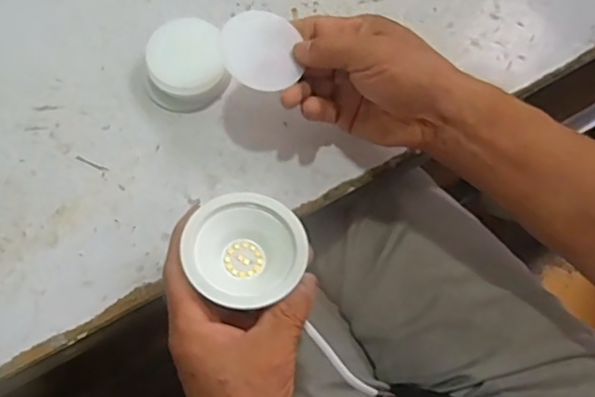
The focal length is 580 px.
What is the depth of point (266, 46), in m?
0.38
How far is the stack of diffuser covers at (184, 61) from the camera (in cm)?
43.8
